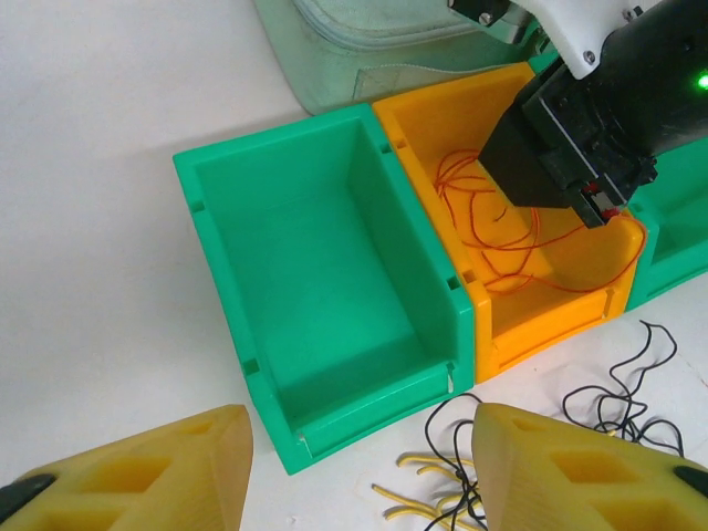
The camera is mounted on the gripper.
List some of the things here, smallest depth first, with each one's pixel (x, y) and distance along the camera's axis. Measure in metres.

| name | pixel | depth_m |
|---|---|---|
| yellow string | [455, 499] | 0.266 |
| black string | [470, 495] | 0.268 |
| yellow string | [404, 459] | 0.270 |
| green plastic bin | [349, 316] | 0.295 |
| black string | [626, 427] | 0.299 |
| orange plastic bin | [581, 278] | 0.303 |
| orange string | [449, 169] | 0.345 |
| green plastic bin | [673, 208] | 0.349 |

